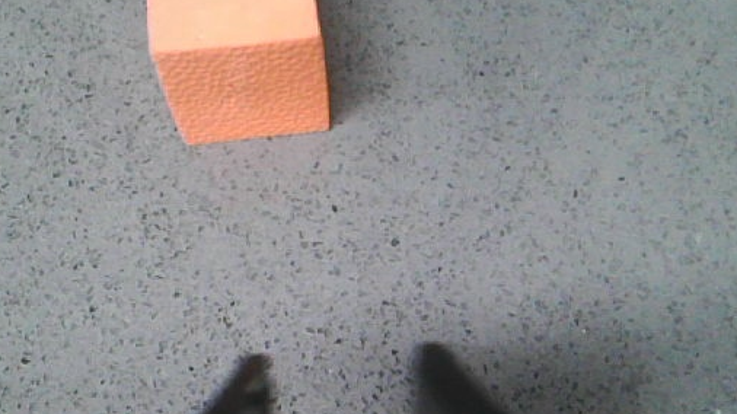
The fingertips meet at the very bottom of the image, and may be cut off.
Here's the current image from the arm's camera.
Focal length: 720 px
wrist cam up-down from the gripper axis to the orange block (inches; use signs: + is up): 1.8
L/R of the orange block w.r.t. gripper: left
